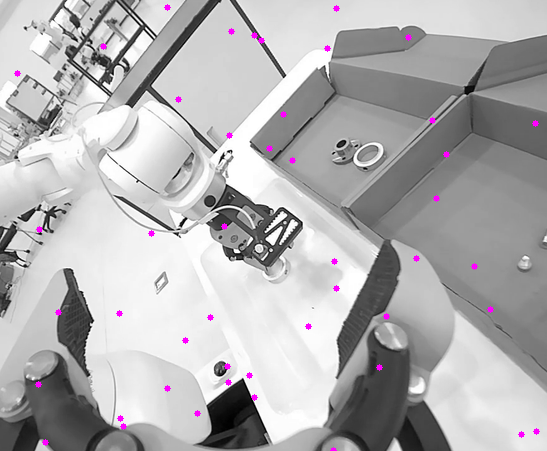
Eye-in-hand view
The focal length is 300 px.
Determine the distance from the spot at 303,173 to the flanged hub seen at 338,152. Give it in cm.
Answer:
8.2 cm
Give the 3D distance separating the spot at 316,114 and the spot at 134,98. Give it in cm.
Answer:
59.2 cm
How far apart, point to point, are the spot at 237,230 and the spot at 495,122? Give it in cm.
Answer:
36.5 cm
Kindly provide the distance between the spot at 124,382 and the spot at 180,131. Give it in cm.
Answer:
37.7 cm
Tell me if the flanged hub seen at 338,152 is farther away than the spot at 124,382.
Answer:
Yes
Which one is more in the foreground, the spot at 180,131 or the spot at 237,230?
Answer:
The spot at 180,131
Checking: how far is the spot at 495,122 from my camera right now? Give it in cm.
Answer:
41.7 cm
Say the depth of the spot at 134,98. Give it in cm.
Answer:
91.6 cm
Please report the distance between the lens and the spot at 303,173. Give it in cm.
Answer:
61.9 cm
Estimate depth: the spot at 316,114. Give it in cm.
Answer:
69.1 cm
